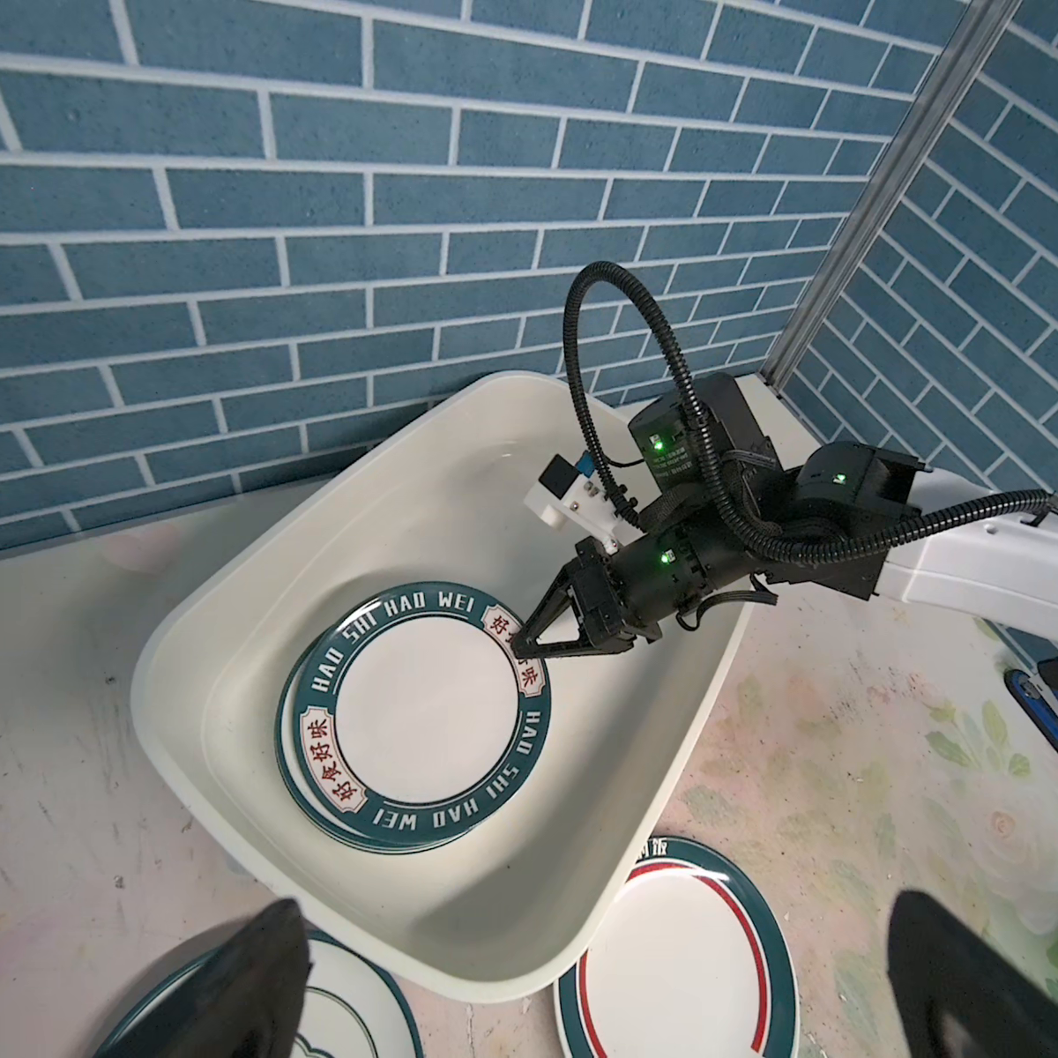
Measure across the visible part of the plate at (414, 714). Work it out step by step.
Real span ≈ 17.9 cm
Edge pixels: (342, 618), (485, 819)
Span in the image = √((485 − 342)² + (819 − 618)²) = 247 px
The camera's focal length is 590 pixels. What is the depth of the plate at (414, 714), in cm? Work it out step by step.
Distance = focal length × real span / span in the image = 590 × 17.9 / 247 = 42.8 cm
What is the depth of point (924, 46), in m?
0.620
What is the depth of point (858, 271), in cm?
81.4
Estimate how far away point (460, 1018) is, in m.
0.381
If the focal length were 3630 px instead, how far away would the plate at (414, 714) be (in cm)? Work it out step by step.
Distance = focal length × real span / span in the image = 3630 × 17.9 / 247 = 263.1 cm
